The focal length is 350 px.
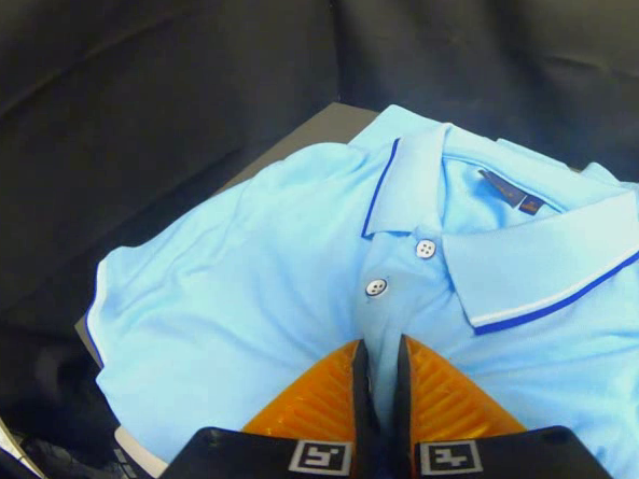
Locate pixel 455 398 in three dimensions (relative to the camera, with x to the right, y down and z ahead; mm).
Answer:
(40, 60, 96)

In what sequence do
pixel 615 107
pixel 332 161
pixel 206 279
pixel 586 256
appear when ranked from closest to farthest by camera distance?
1. pixel 586 256
2. pixel 206 279
3. pixel 332 161
4. pixel 615 107

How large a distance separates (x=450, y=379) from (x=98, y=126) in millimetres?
684

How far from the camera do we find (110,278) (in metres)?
0.23

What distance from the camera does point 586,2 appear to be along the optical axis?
37.7cm

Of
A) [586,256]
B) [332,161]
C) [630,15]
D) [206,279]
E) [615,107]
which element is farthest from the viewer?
[615,107]

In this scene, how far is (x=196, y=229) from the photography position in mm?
241

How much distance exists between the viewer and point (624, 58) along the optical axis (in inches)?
16.15

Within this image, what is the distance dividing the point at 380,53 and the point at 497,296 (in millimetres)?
786

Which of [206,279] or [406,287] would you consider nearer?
[406,287]

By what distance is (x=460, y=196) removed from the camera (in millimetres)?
201

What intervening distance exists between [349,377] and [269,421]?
38mm

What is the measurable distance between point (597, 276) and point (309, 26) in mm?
780

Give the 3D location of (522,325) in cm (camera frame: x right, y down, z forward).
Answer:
(8.8, 4.7, 13.5)

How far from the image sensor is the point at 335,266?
197 millimetres

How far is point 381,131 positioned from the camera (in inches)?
11.04

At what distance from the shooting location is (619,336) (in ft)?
0.37

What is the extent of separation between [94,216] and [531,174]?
73.8cm

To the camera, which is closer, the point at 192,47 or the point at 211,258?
the point at 211,258

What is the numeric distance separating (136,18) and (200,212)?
521 millimetres

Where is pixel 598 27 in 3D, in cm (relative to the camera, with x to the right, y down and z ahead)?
(52.4, -47.9, 40.1)

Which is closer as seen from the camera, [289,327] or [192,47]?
[289,327]

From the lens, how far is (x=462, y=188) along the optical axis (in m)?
0.20
